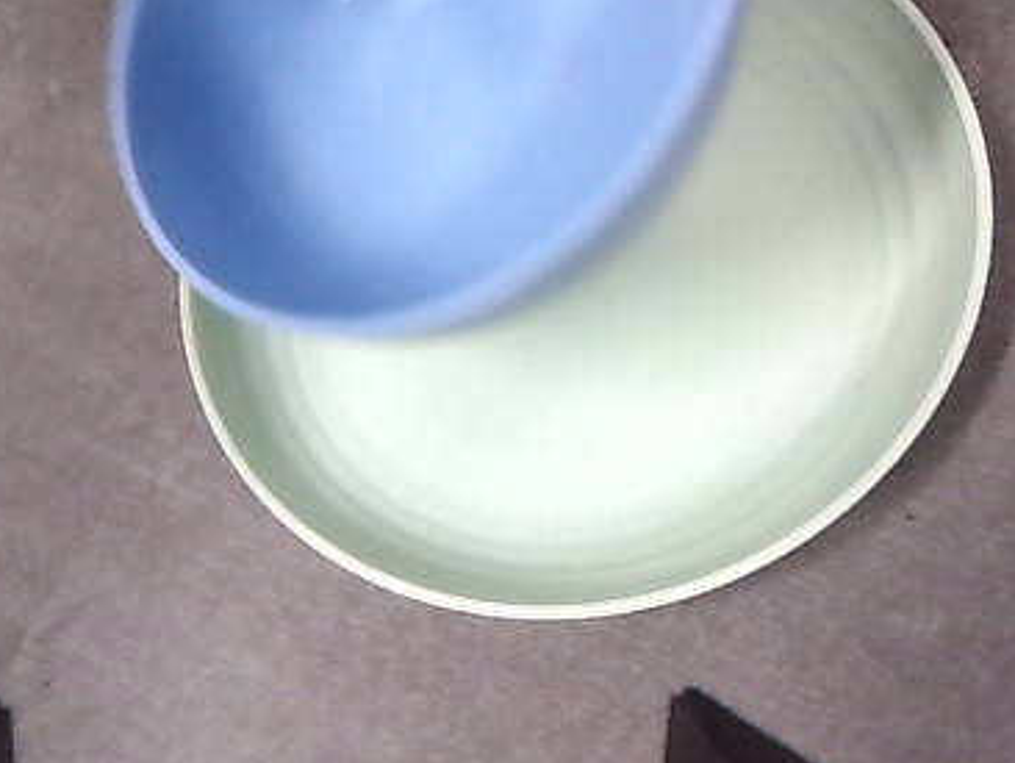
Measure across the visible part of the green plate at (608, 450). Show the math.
Physical span: about 18.7 cm
Edges: (305, 538), (968, 102)
Span in pixels = sqrt((968 - 305)^2 + (538 - 102)^2) = 794 px
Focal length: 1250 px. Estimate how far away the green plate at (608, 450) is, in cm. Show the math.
Distance = focal length * physical span / span in pixels = 1250 * 18.7 / 794 = 29.4 cm
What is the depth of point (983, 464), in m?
0.293
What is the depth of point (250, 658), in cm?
33.1
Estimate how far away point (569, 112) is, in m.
0.260
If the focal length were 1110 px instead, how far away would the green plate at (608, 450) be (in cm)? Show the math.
Distance = focal length * physical span / span in pixels = 1110 * 18.7 / 794 = 26.1 cm
